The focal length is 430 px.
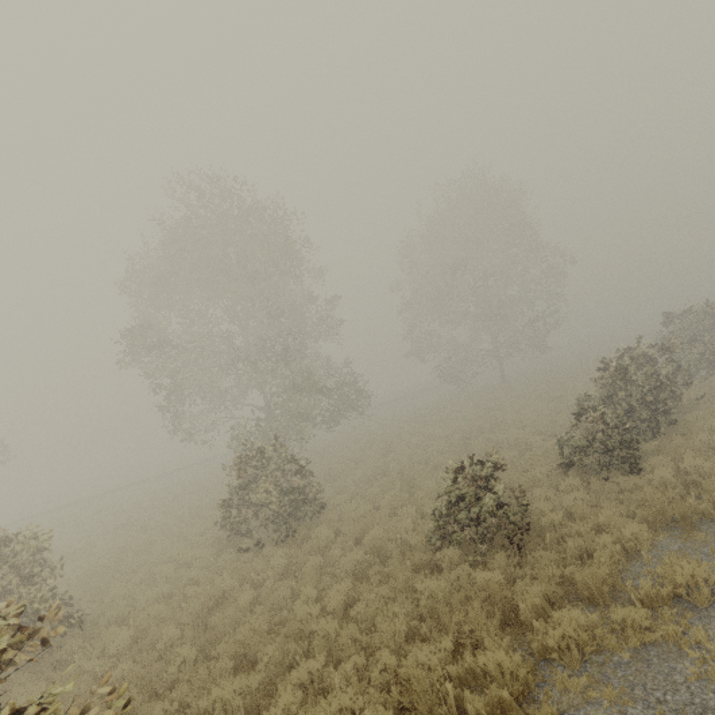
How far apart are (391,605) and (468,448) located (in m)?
10.9

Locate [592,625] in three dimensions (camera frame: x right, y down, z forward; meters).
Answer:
(3.27, 3.73, 5.98)

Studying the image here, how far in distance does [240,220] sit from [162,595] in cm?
1856

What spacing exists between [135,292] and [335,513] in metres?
18.9

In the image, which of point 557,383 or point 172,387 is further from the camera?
point 557,383

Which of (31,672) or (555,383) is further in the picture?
(555,383)

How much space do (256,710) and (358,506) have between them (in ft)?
28.8

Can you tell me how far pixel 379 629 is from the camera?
7592 mm

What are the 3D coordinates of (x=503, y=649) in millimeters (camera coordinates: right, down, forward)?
(2191, 4386, 6436)

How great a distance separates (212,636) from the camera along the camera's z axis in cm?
864

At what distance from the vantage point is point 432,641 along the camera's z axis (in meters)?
7.09

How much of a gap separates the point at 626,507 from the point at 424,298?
3301 centimetres

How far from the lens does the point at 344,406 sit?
27459mm

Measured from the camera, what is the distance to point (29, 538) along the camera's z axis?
11139 millimetres

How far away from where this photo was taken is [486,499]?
900cm

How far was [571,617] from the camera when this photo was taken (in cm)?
610

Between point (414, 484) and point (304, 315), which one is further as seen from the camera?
point (304, 315)

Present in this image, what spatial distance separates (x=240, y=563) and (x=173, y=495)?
17672 mm

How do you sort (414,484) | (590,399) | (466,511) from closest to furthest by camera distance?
(466,511)
(590,399)
(414,484)

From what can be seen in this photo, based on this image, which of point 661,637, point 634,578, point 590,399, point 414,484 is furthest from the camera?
point 414,484

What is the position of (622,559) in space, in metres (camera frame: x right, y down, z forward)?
(4.80, 3.66, 7.84)

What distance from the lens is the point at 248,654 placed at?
8.60 metres
